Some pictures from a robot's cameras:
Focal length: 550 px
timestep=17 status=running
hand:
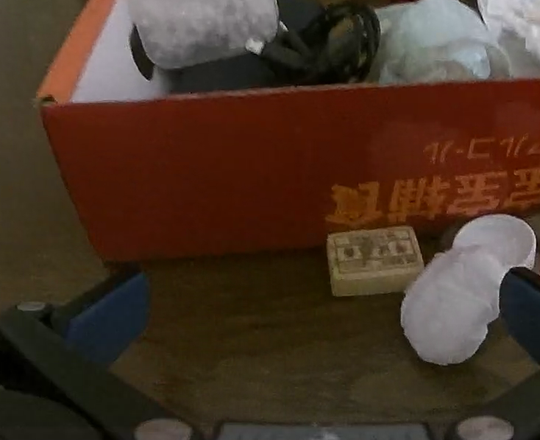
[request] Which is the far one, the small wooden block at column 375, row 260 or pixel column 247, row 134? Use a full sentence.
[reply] Ranking the small wooden block at column 375, row 260 and pixel column 247, row 134 by depth, the farther comes out as the small wooden block at column 375, row 260.
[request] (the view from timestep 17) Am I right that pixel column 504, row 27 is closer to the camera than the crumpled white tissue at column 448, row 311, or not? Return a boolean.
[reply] false
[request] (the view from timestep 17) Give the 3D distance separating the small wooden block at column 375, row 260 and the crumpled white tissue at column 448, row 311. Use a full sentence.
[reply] Measured in 3D, the distance from the small wooden block at column 375, row 260 to the crumpled white tissue at column 448, row 311 is 3.6 cm.
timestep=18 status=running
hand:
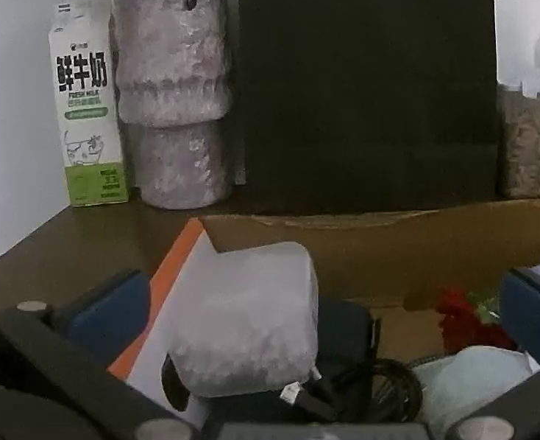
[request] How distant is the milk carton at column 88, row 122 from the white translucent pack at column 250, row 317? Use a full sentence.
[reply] As the crow flies, the white translucent pack at column 250, row 317 to the milk carton at column 88, row 122 is 42.3 cm.
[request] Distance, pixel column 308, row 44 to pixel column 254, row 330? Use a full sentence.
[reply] Between pixel column 308, row 44 and pixel column 254, row 330, the distance is 34.6 cm.
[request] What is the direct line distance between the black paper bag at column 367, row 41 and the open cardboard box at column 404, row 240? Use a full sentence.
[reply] The distance from the black paper bag at column 367, row 41 to the open cardboard box at column 404, row 240 is 24.1 cm.
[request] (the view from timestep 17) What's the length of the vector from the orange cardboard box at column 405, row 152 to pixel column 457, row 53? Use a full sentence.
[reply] Measured point to point, the orange cardboard box at column 405, row 152 and pixel column 457, row 53 are 5.9 cm apart.
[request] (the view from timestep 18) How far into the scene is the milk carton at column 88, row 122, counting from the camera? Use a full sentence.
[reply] Measured from the camera, the milk carton at column 88, row 122 is 59.8 cm away.
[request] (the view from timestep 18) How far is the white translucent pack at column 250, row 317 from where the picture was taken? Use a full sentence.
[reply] The z-distance from the camera to the white translucent pack at column 250, row 317 is 25.7 cm.
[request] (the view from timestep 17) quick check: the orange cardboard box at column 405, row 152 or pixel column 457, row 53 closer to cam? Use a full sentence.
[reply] Of pixel column 457, row 53 and the orange cardboard box at column 405, row 152, the one nearer the lens is the orange cardboard box at column 405, row 152.
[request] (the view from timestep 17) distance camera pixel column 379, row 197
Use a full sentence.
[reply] Measured from the camera, pixel column 379, row 197 is 18.4 cm away.
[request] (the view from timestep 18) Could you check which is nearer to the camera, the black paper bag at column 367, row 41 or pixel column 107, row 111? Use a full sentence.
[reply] Looking at the black paper bag at column 367, row 41 and pixel column 107, row 111, the camera sits closer to the black paper bag at column 367, row 41.
